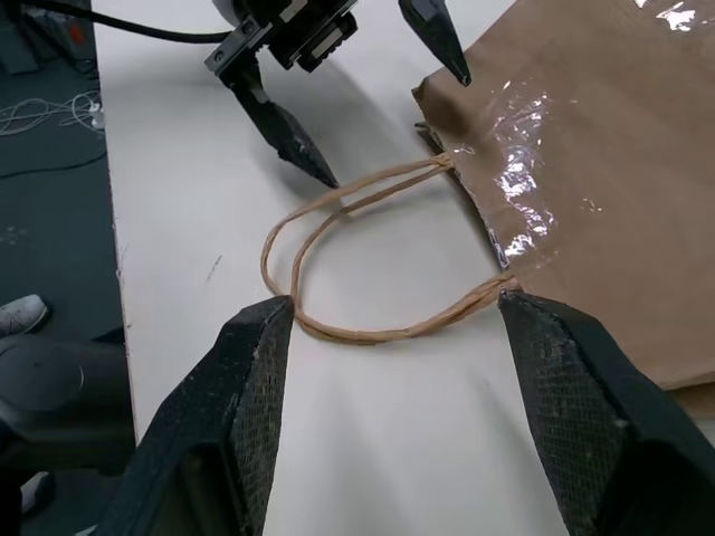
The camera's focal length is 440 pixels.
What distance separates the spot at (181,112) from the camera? 27.7 centimetres
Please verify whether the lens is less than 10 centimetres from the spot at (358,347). no
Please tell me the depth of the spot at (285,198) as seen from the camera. 22.7 centimetres
